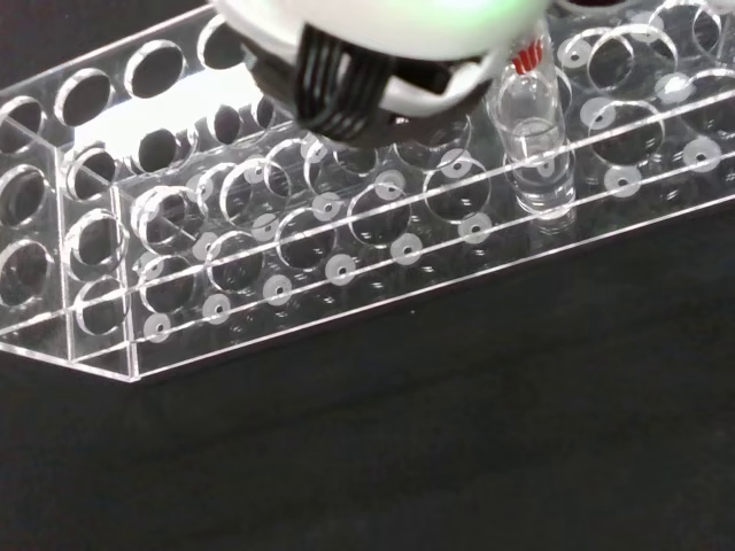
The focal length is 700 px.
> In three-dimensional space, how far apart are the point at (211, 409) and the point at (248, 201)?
0.075 meters.
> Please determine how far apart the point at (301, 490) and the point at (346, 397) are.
0.033 meters.
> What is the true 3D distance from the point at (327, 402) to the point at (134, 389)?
0.075 meters.
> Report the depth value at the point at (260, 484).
0.231 meters.
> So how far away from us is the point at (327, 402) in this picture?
0.233 meters.
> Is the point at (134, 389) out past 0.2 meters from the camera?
Yes.
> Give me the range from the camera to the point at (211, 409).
0.245 meters.
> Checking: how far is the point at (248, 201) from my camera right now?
0.256 meters.
